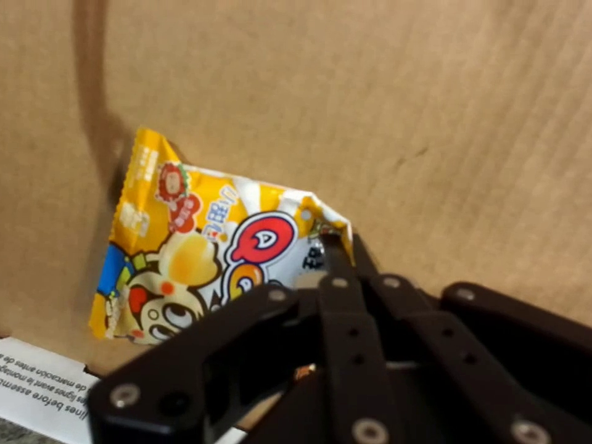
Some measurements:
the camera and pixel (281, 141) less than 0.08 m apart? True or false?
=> False.
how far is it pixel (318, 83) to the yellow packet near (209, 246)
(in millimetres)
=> 70
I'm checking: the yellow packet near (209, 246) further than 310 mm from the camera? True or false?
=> False.
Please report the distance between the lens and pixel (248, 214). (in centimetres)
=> 16.3
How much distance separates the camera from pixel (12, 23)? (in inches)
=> 6.5
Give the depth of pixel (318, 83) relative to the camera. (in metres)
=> 0.159
